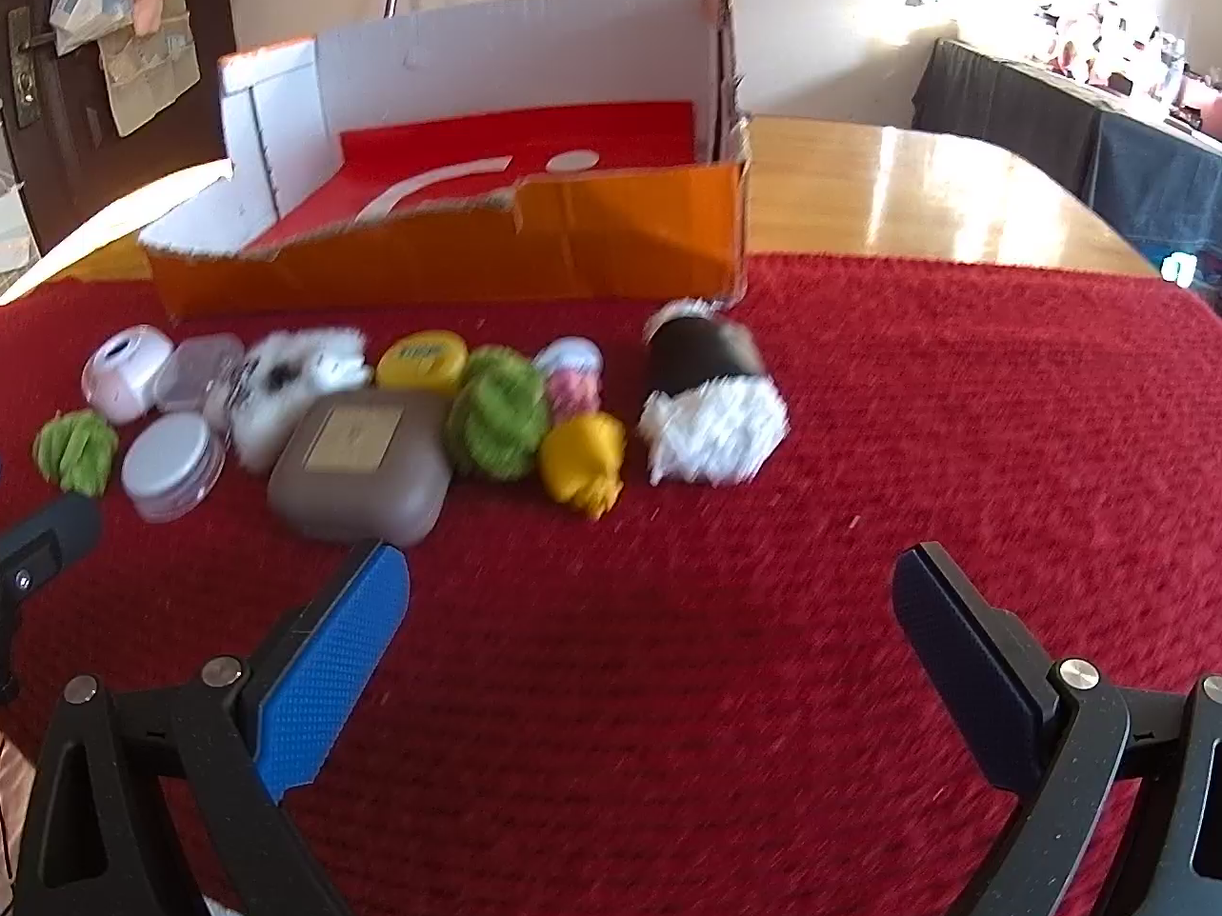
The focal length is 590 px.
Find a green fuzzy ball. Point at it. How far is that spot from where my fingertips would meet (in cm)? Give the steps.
Where the fingertips would meet: pixel (654, 543), depth: about 12.9 cm
Green fuzzy ball: pixel (496, 426), depth: about 13.2 cm
Forward = object depth - fingertip depth = 13.2 - 12.9 = 0.3 cm
Right of the fingertips: about -3.6 cm
Down from the fingertips: about -2.6 cm
Total distance = sqrt(forward^2 + right^2 + down^2) = sqrt(0.3^2 + (-3.6)^2 + (-2.6)^2) = 4.5 cm
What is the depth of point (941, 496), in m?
0.137
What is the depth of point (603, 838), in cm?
7.8
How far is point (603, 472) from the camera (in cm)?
13.1
